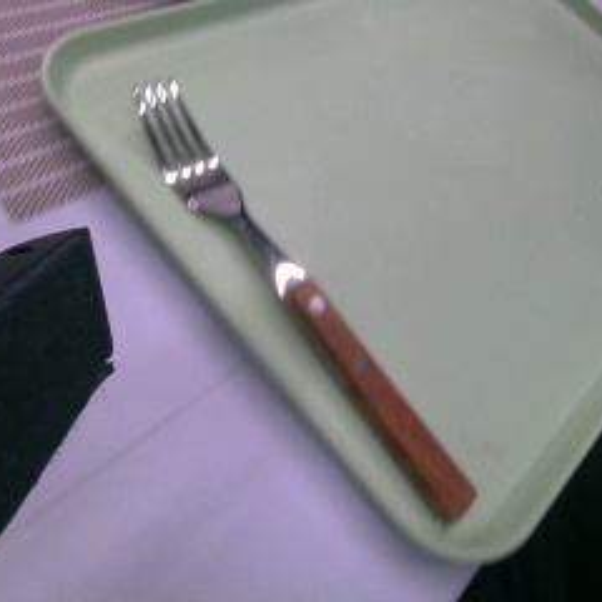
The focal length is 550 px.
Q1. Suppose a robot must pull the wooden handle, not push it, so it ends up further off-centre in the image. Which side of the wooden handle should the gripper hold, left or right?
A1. Right.

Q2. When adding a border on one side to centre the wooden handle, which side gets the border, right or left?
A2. Right.

